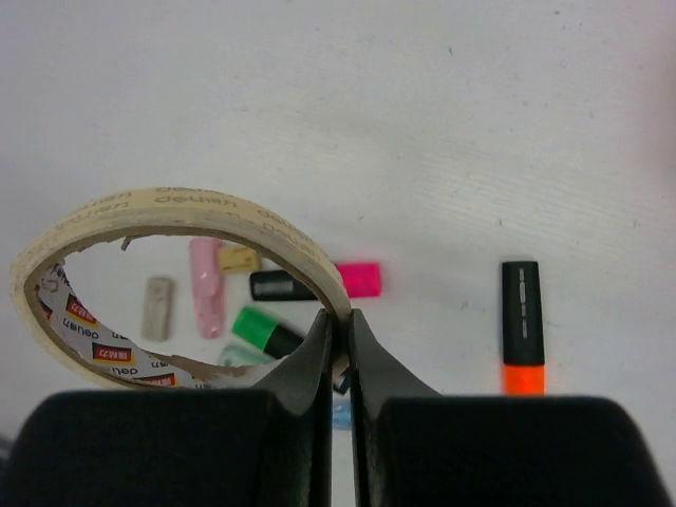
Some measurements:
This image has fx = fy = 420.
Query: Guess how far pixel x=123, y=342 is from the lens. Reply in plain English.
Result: Along the camera's viewing axis, pixel x=123, y=342 is 14.3 cm out.
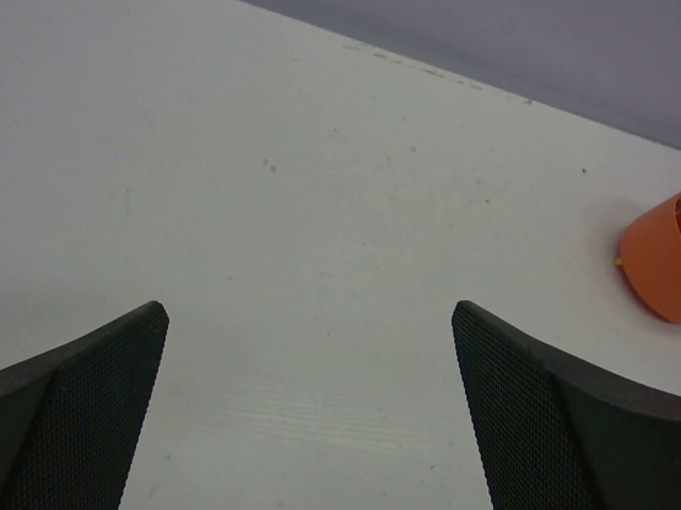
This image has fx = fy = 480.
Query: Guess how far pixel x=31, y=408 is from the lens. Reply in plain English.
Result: Along the camera's viewing axis, pixel x=31, y=408 is 8.1 cm out.
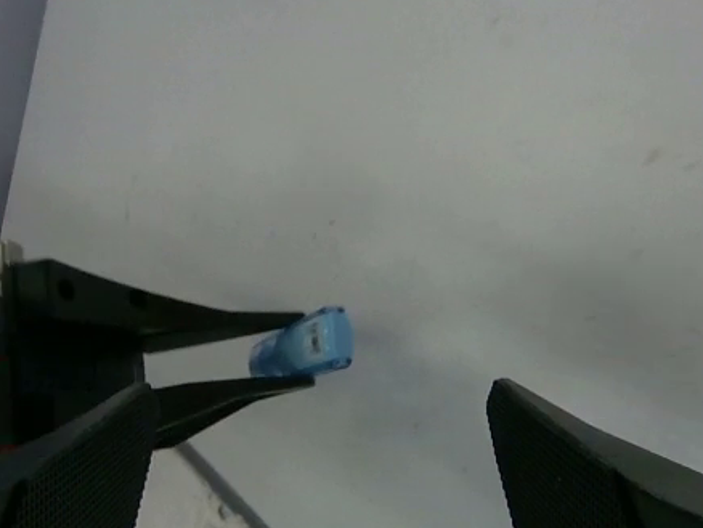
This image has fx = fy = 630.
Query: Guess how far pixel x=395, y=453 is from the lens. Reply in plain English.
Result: Along the camera's viewing axis, pixel x=395, y=453 is 32.0 cm out.
